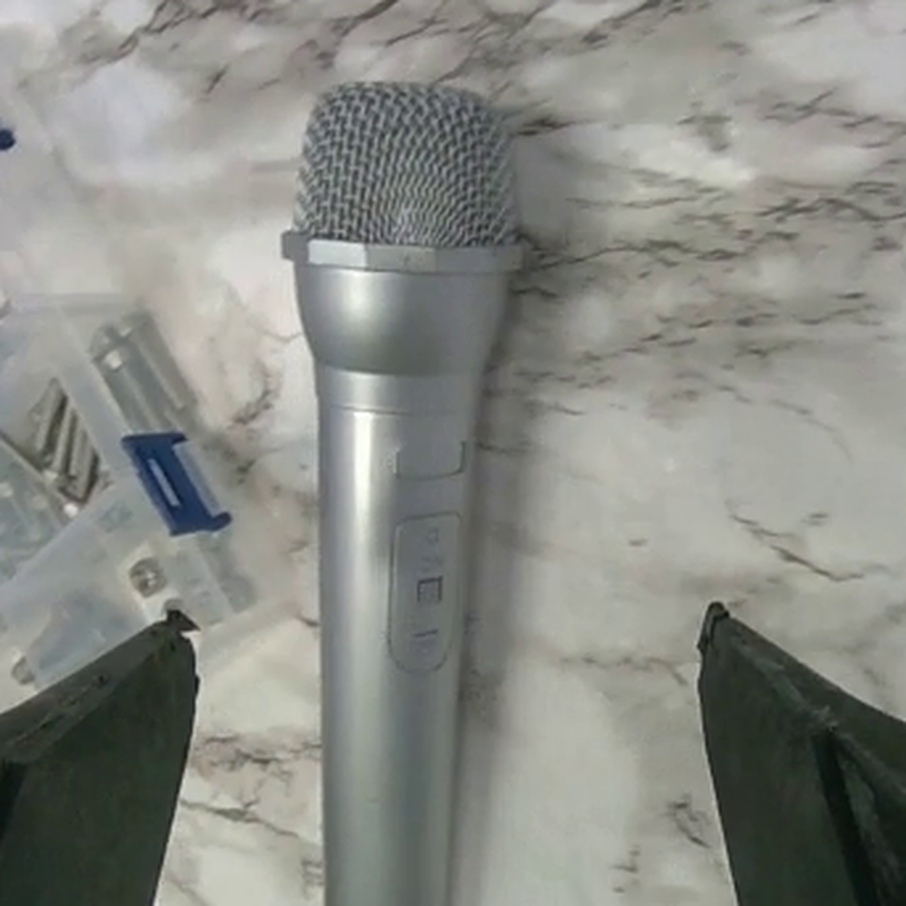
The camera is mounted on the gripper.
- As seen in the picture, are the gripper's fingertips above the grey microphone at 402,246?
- no
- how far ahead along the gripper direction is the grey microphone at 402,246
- 8 centimetres
